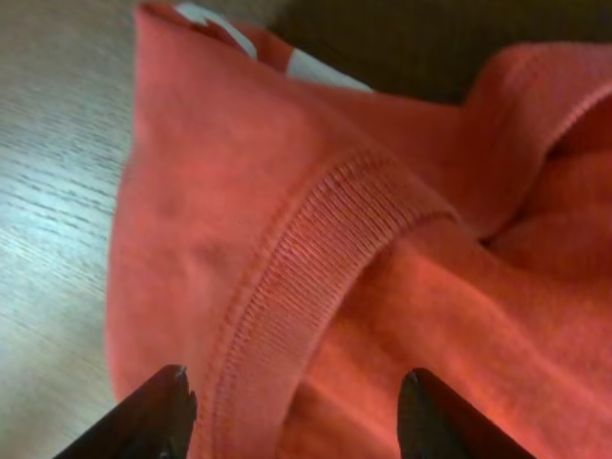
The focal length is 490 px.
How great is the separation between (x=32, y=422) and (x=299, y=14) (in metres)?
0.273

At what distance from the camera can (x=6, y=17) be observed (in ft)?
0.615

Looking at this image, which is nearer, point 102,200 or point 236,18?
point 236,18

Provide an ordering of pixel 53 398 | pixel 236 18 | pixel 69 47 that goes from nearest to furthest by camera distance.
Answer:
pixel 236 18
pixel 69 47
pixel 53 398

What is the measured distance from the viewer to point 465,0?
139mm

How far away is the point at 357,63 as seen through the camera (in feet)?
0.506

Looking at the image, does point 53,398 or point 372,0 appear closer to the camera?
point 372,0

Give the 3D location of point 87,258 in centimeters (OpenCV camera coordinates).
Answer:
(-10.0, 1.3, 22.1)

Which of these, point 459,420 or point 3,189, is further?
point 3,189

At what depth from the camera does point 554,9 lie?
13.3 cm

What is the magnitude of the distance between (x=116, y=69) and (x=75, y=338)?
13.8 centimetres

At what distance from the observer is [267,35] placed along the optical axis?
15.3cm

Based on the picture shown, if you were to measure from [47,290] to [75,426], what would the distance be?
0.086 m

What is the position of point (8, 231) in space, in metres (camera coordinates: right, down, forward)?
(-0.144, 0.001, 0.231)

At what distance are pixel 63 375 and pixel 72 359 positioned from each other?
1.6cm

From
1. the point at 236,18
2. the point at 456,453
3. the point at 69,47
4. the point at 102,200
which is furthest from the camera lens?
the point at 102,200

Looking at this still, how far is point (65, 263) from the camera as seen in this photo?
227mm

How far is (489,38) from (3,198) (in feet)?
0.711

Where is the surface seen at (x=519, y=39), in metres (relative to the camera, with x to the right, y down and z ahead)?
(0.061, -0.055, 0.139)

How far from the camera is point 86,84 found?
0.615 feet

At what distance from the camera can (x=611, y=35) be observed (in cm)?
13.2

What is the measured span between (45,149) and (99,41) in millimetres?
57

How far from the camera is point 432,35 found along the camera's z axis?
0.475 ft
